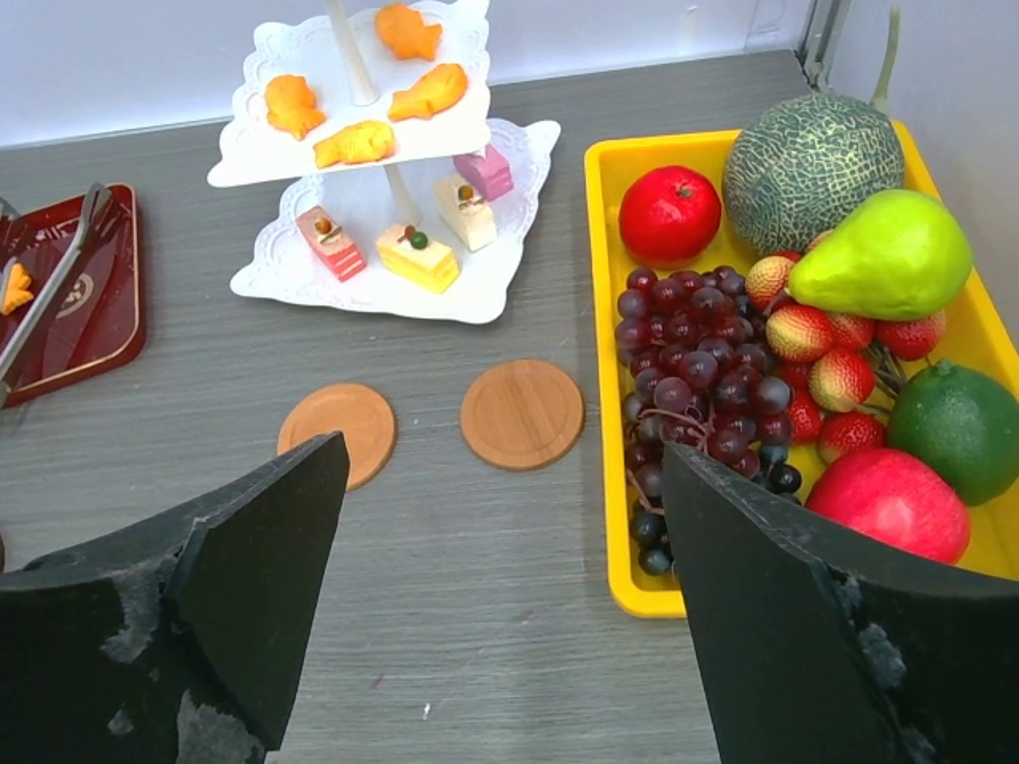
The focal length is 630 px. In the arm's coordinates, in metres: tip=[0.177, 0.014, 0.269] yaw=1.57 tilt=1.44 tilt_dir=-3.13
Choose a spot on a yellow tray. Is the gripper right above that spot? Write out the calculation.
Yellow tray: at (978, 343)
Going straight down, the gripper lands at: (574, 646)
Offset right in the picture ≈ 0.258 m
Offset up in the picture ≈ 0.157 m
Picture right, in the arm's axes = (cos(yaw), sin(yaw)) = (cos(1.57), sin(1.57)) = (0.001, 1.000)
Picture up, in the arm's axes = (-sin(yaw), cos(yaw)) = (-1.000, 0.001)
Move = offset right × picture right + offset up × picture up = 0.258 × (0.001, 1.000) + 0.157 × (-1.000, 0.001) = (-0.157, 0.258) m
New position = tip + move = (0.177, 0.014) + (-0.157, 0.258) = (0.020, 0.272) m
Length of the move = √((-0.157)² + 0.258²) = 0.302 m
Lined up (within 0.02 m)? 0.302 ≥ 0.02, so no
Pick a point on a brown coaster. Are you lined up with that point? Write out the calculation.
Brown coaster: at (521, 413)
Going straight down, the gripper lands at: (574, 646)
Offset right in the picture ≈ -0.029 m
Offset up in the picture ≈ 0.158 m
Picture right, in the arm's axes = (cos(yaw), sin(yaw)) = (cos(1.57), sin(1.57)) = (0.001, 1.000)
Picture up, in the arm's axes = (-sin(yaw), cos(yaw)) = (-1.000, 0.001)
Move = offset right × picture right + offset up × picture up = -0.029 × (0.001, 1.000) + 0.158 × (-1.000, 0.001) = (-0.158, -0.029) m
New position = tip + move = (0.177, 0.014) + (-0.158, -0.029) = (0.019, -0.015) m
Length of the move = √((-0.158)² + (-0.029)²) = 0.161 m
Lined up (within 0.02 m)? 0.161 ≥ 0.02, so no
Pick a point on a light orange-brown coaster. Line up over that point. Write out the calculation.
Light orange-brown coaster: at (352, 409)
Going straight down, the gripper lands at: (574, 646)
Offset right in the picture ≈ -0.157 m
Offset up in the picture ≈ 0.169 m
Picture right, in the arm's axes = (cos(yaw), sin(yaw)) = (cos(1.57), sin(1.57)) = (0.001, 1.000)
Picture up, in the arm's axes = (-sin(yaw), cos(yaw)) = (-1.000, 0.001)
Move = offset right × picture right + offset up × picture up = -0.157 × (0.001, 1.000) + 0.169 × (-1.000, 0.001) = (-0.169, -0.157) m
New position = tip + move = (0.177, 0.014) + (-0.169, -0.157) = (0.008, -0.143) m
Length of the move = √((-0.169)² + (-0.157)²) = 0.231 m
Lined up already (within 0.02 m)? 0.231 ≥ 0.02, so no
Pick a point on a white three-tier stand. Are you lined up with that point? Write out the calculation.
White three-tier stand: at (327, 64)
Going straight down, the gripper lands at: (574, 646)
Offset right in the picture ≈ -0.161 m
Offset up in the picture ≈ 0.404 m
Picture right, in the arm's axes = (cos(yaw), sin(yaw)) = (cos(1.57), sin(1.57)) = (0.001, 1.000)
Picture up, in the arm's axes = (-sin(yaw), cos(yaw)) = (-1.000, 0.001)
Move = offset right × picture right + offset up × picture up = -0.161 × (0.001, 1.000) + 0.404 × (-1.000, 0.001) = (-0.404, -0.161) m
New position = tip + move = (0.177, 0.014) + (-0.404, -0.161) = (-0.227, -0.147) m
Length of the move = √((-0.404)² + (-0.161)²) = 0.435 m
Lined up (within 0.02 m)? 0.435 ≥ 0.02, so no
